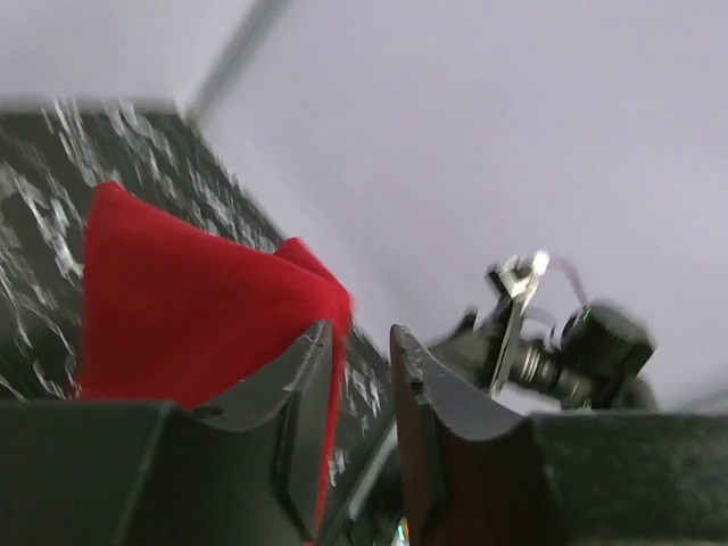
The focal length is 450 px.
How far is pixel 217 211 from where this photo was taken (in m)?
0.795

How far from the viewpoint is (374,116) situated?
79.6cm

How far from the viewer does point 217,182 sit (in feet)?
2.754

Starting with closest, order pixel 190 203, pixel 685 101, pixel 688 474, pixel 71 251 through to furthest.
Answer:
pixel 688 474 < pixel 71 251 < pixel 685 101 < pixel 190 203

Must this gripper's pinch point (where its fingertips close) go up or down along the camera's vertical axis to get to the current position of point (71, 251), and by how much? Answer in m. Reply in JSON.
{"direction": "up", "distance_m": 0.051}

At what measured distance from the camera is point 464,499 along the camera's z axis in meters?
0.054

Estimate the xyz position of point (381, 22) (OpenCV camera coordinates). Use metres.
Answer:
(0.027, -0.428, 0.738)

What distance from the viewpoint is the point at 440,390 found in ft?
0.289

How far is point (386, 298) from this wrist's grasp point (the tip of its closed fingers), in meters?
0.769

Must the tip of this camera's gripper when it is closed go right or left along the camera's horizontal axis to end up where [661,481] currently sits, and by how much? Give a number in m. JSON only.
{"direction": "right", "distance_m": 0.023}

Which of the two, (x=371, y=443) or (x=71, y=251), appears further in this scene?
(x=371, y=443)

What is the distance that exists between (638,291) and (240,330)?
75.6 cm

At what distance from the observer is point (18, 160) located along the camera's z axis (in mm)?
581

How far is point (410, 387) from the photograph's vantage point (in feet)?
0.302

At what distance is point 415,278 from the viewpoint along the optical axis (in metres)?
0.876

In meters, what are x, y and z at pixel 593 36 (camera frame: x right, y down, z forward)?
(0.328, -0.347, 0.633)

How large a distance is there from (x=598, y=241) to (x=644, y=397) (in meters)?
0.346

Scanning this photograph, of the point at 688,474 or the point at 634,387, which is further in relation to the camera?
the point at 634,387

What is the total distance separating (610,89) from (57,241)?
31.11 inches

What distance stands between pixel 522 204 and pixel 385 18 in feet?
1.269

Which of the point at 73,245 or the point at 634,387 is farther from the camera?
the point at 73,245

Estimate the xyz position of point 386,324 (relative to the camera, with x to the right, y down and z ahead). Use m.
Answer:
(0.043, 0.100, 0.937)

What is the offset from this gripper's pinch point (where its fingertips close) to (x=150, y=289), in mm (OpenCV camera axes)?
(-84, -14, 27)

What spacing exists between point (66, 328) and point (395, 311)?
0.579 metres

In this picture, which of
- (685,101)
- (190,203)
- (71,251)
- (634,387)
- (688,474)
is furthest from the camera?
(190,203)

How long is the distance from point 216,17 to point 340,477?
0.777 m

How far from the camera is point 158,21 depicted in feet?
2.207
